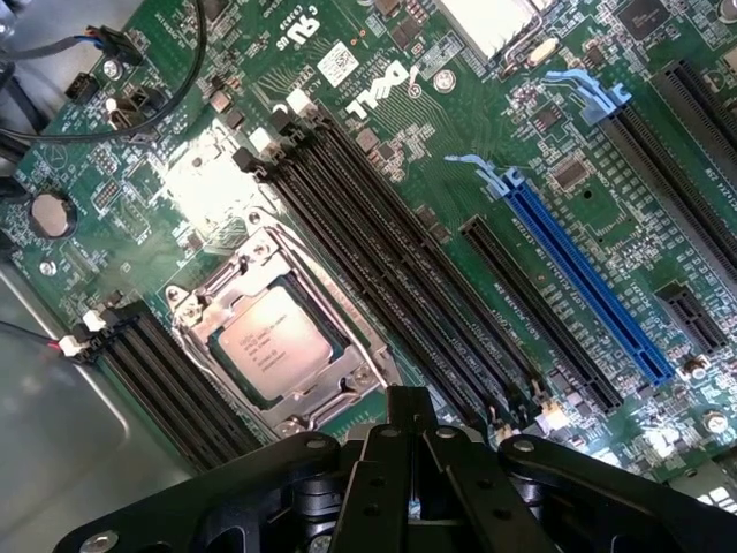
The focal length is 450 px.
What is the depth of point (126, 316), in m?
0.202
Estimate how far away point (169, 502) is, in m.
0.082
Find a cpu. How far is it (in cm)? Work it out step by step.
Location: (273, 342)
Edge pixels: (241, 308), (302, 380)
Span in pixels = sqrt((302 - 241)^2 + (380 - 308)^2) = 94 px
Real span: about 4.1 cm
Depth = focal length * real span / span in pixels = 450 * 4.1 / 94 = 19.6 cm
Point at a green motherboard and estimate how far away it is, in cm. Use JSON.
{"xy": [485, 127], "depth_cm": 16.7}
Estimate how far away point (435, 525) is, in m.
0.080
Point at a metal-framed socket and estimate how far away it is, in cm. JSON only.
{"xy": [195, 313], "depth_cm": 20.3}
